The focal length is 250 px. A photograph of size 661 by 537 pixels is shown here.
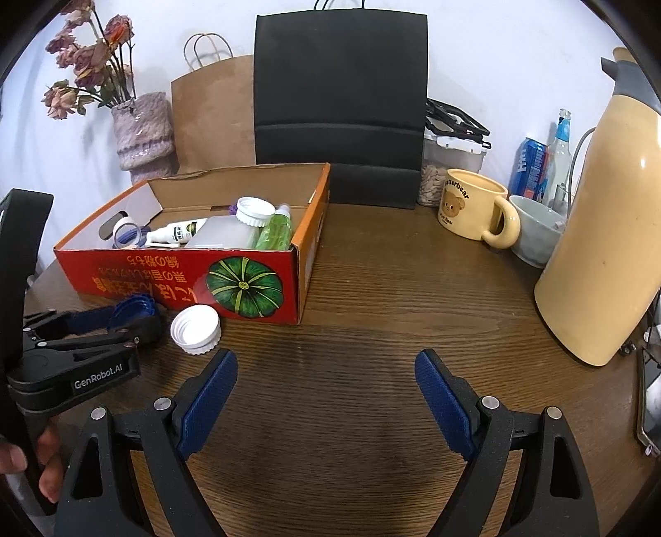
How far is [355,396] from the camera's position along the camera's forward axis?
14.7 cm

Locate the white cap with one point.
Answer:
(196, 324)

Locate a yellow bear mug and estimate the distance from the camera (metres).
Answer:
[475,211], 0.278 metres

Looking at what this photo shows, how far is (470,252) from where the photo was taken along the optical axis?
10.96 inches

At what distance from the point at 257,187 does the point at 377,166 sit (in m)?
0.18

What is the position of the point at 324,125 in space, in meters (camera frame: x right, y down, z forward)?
(-0.003, -0.220, 0.313)

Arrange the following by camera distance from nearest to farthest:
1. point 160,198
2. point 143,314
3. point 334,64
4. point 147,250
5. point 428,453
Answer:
point 428,453, point 147,250, point 143,314, point 334,64, point 160,198

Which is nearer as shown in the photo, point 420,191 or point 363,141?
point 363,141

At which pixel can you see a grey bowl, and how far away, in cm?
[532, 231], 23.2 cm

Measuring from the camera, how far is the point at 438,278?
0.24m

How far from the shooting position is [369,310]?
8.07 inches

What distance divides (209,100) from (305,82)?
7.44 inches

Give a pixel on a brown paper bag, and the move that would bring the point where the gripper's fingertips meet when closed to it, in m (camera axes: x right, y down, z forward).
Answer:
(210, 112), offset (-0.206, -0.332, 0.211)

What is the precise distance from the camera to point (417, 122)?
0.29 meters

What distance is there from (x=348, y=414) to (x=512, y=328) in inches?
6.55

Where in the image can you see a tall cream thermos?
(607, 248)

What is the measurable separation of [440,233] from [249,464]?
327 mm

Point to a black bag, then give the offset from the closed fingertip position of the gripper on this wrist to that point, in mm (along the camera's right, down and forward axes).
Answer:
(341, 107), offset (19, -277, 165)

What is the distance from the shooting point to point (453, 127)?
0.29 meters

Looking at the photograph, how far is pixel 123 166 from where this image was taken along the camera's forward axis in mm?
341

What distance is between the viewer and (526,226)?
0.24 meters

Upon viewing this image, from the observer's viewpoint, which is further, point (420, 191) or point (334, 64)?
point (420, 191)

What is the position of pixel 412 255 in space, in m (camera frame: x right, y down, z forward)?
(0.094, -0.027, 0.268)
